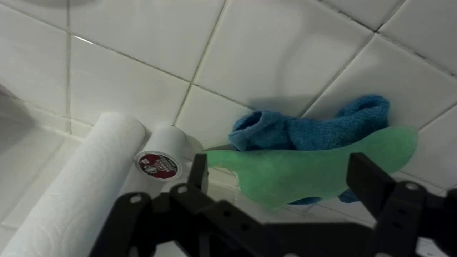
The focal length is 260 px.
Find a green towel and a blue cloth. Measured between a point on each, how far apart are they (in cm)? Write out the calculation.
Green towel: at (284, 176), depth: about 23.9 cm
Blue cloth: at (265, 129), depth: about 24.3 cm
Gap across the image: about 4.6 cm
Depth gap = 24.3 - 23.9 = 0.4 cm
Straight-line distance = sqrt(gap across the image^2 + depth gap^2) = sqrt(4.6^2 + 0.4^2) = 4.6 cm
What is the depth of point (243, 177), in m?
0.268
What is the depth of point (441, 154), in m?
0.274
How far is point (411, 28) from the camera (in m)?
0.191
